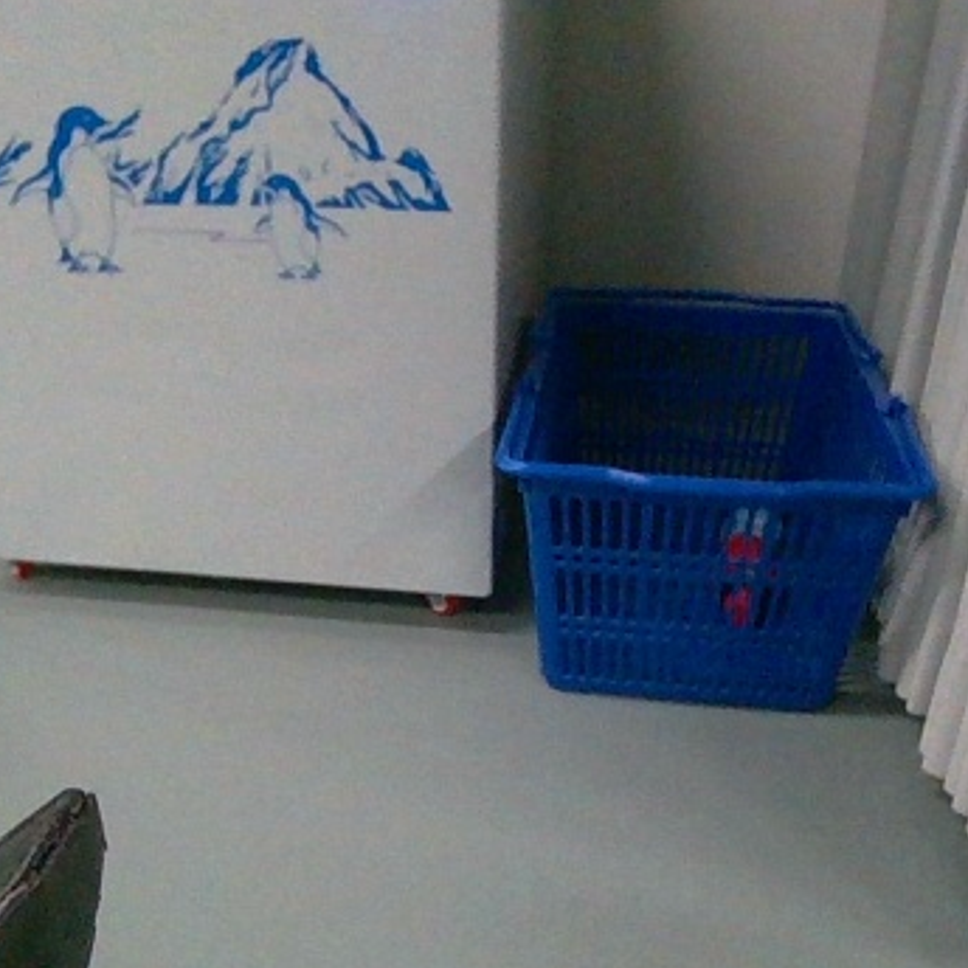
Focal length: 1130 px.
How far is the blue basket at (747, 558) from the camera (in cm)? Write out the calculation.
True size ≈ 29.3 cm
Edges: (519, 483), (904, 513)
Size in pixels = √((904 - 519)² + (513 - 483)²) = 386 px
Distance from the camera = focal length · true size / size in pixels = 1130 · 29.3 / 386 = 85.8 cm
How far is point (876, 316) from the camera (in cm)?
103.4
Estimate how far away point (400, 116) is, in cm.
81.5
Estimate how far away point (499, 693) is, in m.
1.008
